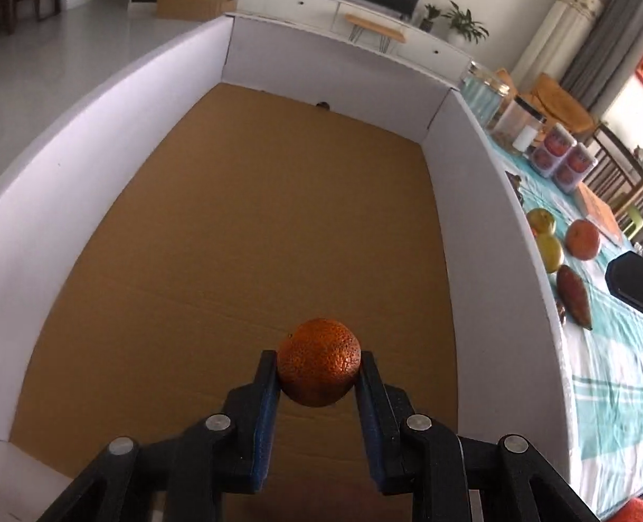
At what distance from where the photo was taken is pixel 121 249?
0.20 meters

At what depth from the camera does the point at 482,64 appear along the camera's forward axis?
2.29 meters

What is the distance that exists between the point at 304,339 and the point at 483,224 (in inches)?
7.93

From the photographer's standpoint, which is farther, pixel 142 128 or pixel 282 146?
pixel 282 146

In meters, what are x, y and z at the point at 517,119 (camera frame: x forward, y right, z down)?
(0.529, 0.395, -0.292)

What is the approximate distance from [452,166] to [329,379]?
0.29m

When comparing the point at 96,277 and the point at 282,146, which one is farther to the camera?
the point at 282,146

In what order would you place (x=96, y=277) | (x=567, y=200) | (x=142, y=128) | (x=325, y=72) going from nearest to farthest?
1. (x=96, y=277)
2. (x=142, y=128)
3. (x=325, y=72)
4. (x=567, y=200)

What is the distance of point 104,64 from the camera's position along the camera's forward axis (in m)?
1.38

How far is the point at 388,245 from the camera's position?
0.28 m

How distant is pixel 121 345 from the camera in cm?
16.0

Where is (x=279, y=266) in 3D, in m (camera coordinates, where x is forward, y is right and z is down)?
(0.230, -0.030, 0.004)

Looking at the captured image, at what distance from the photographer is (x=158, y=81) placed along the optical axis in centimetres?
21.3

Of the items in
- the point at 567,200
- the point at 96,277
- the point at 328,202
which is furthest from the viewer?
the point at 567,200

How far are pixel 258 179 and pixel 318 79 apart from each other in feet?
0.62

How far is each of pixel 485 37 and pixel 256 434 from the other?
10.556 feet

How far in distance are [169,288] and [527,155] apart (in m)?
0.74

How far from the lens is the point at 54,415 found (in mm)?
120

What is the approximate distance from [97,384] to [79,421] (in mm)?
25

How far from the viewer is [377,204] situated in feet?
1.00

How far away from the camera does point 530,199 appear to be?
479mm

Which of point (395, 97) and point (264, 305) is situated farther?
point (395, 97)

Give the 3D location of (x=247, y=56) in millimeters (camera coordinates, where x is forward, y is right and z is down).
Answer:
(343, -90, -257)
